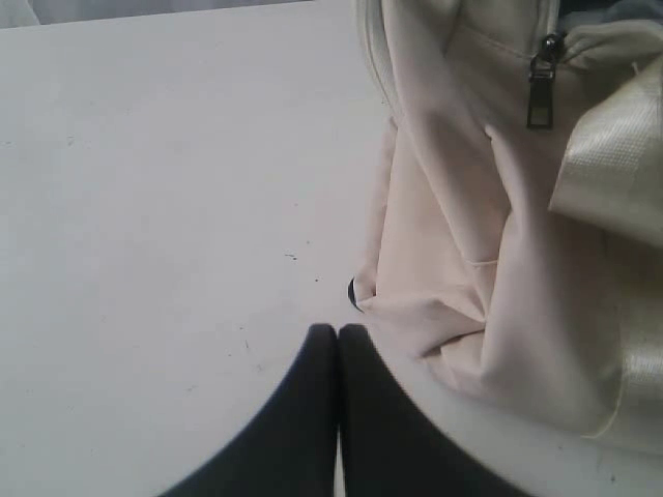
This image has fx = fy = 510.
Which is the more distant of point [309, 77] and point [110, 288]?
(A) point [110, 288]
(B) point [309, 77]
(B) point [309, 77]
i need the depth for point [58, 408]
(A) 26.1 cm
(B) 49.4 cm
(A) 26.1 cm
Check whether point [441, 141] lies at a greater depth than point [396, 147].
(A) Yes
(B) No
(B) No
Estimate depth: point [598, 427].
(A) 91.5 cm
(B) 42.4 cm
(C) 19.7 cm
(C) 19.7 cm
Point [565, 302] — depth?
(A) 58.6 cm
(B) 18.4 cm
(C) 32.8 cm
(B) 18.4 cm
